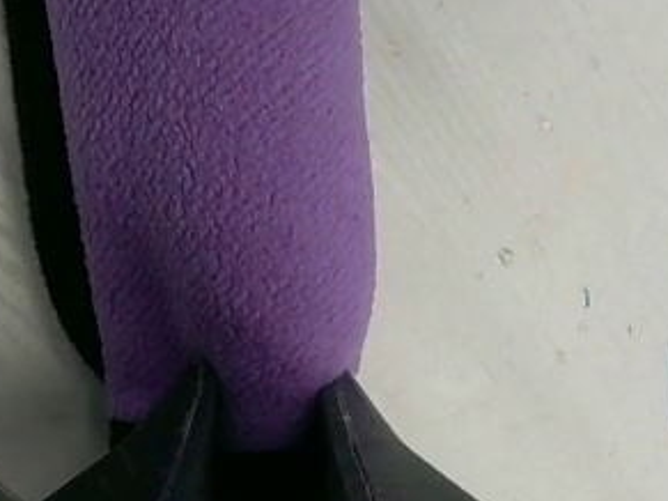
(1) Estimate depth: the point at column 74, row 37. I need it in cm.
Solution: 13.5 cm
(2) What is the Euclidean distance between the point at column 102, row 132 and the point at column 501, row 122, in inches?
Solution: 4.6 in
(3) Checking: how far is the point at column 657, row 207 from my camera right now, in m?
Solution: 0.257 m
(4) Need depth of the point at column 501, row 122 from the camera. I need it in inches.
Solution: 8.8 in
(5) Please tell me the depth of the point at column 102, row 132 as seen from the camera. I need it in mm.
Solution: 136 mm
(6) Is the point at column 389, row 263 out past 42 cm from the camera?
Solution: No
